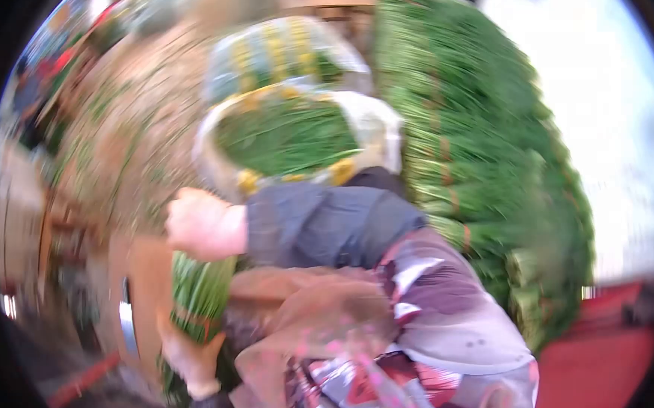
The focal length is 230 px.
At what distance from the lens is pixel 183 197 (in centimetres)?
24.5

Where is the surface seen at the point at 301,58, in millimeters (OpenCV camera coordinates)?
(-99, -548, 733)

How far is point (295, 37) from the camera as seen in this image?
0.71 metres

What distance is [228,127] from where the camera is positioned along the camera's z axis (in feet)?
2.16

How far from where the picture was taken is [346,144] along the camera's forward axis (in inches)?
25.29

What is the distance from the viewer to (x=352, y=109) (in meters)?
0.54

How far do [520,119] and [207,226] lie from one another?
3.802 feet

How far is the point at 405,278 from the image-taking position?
19.8cm

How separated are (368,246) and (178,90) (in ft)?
4.19

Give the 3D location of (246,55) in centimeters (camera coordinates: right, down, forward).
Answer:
(-29.7, -54.4, 67.2)

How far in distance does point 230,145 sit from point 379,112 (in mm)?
451

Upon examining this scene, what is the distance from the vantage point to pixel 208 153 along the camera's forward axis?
620mm

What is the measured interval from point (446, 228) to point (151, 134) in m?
1.31

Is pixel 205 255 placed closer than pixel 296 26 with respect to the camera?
Yes

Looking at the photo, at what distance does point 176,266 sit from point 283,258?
0.21 m

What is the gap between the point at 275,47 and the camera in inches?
27.48

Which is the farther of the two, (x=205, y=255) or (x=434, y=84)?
(x=434, y=84)

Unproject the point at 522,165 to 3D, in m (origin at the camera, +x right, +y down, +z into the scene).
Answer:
(0.727, -0.148, 0.616)

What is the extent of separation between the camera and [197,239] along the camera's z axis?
22.9cm

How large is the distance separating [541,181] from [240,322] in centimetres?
106.6
